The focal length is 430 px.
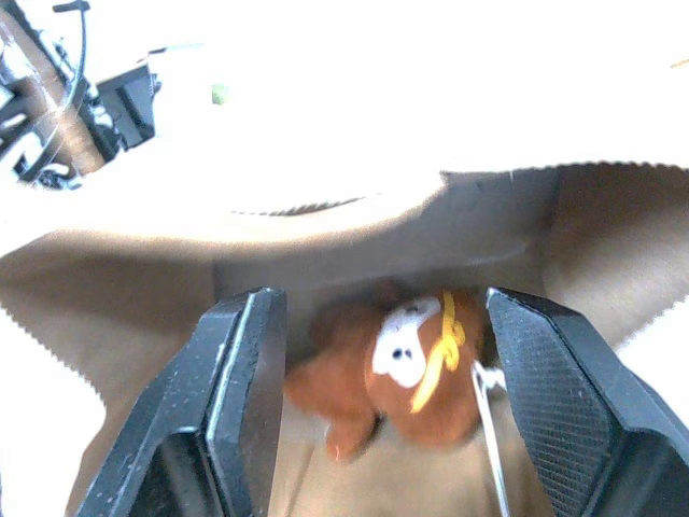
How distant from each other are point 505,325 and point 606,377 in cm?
3.2

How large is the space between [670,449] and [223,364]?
0.215ft

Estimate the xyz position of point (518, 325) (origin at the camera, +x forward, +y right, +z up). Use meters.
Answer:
(0.089, 0.038, -0.014)

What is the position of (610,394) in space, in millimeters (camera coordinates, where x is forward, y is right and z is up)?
(62, 41, -20)

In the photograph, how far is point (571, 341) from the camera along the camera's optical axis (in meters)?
0.07

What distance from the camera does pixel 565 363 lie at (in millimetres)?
70

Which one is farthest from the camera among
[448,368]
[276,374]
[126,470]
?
[448,368]

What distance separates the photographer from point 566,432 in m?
0.07

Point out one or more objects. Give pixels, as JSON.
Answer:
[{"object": "brown monkey plush toy", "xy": [399, 366]}]

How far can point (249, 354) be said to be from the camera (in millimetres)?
71

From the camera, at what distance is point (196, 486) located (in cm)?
6.2

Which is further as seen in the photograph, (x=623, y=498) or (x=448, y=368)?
(x=448, y=368)

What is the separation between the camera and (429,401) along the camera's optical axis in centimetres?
18.3

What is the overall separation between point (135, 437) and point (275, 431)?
0.095 feet

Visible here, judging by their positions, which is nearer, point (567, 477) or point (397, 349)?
point (567, 477)

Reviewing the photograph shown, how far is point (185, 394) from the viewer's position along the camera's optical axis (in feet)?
0.21

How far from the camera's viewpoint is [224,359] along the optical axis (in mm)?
69
